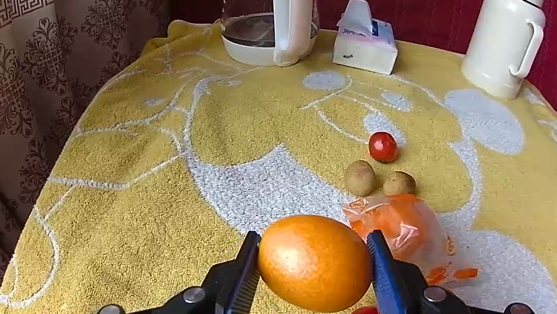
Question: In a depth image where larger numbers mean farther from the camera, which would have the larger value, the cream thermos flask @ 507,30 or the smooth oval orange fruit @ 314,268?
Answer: the cream thermos flask

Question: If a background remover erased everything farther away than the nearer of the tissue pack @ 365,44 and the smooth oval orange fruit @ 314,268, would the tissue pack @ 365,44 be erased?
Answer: yes

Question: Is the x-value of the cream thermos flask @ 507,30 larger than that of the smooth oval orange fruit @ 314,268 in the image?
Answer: yes

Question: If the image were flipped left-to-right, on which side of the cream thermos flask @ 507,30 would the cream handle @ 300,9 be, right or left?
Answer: right

